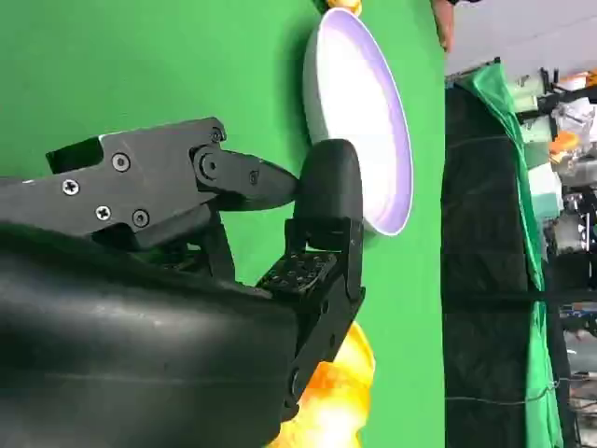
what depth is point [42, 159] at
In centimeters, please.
~13 centimeters
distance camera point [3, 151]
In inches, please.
~5 inches
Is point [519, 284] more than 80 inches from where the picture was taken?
no
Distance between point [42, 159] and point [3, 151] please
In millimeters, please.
~11 millimeters
